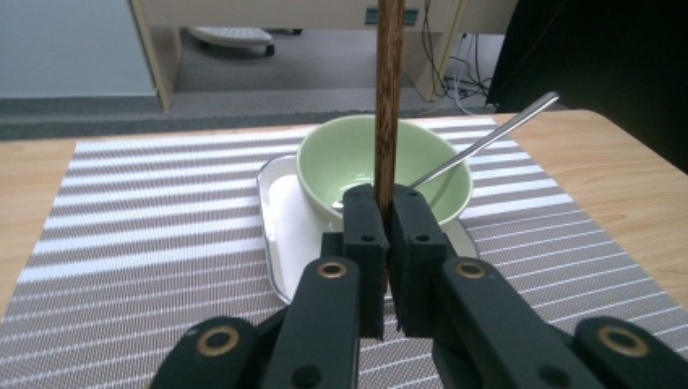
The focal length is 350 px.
From the camera's point of view, is the point at column 450, row 274 or the bowl at column 339, row 161 farther away? Answer in a sentence.
Answer:
Between the bowl at column 339, row 161 and the point at column 450, row 274, the object deeper in the scene is the bowl at column 339, row 161.
What distance separates the upright chopstick at column 390, row 89 from the camera? Round it. Answer in a sentence.
Answer:
Looking through the camera, the upright chopstick at column 390, row 89 is about 3 in away.
Give me the range from the camera to the point at column 200, row 109. Round it. Answer in a sentence.
Answer:
Judging by eye, the point at column 200, row 109 is 55 in from the camera.
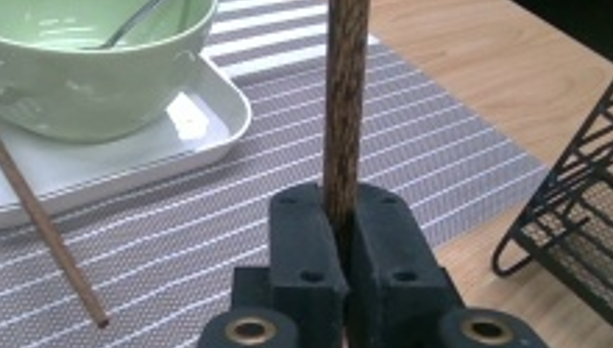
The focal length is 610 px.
From the camera's point of view, is the green bowl at column 62, row 20 or the brown chopstick at column 349, row 45 farther away? Answer in a sentence.
Answer:
Between the brown chopstick at column 349, row 45 and the green bowl at column 62, row 20, the object deeper in the scene is the green bowl.
What distance separates the point at column 561, row 165 from the camera? Round it. Answer in a sentence.
Answer:
Looking through the camera, the point at column 561, row 165 is about 9 in away.
Give me the range from the camera to the point at column 502, row 335. Round it. Answer in a sentence.
Answer:
Judging by eye, the point at column 502, row 335 is 3 in from the camera.
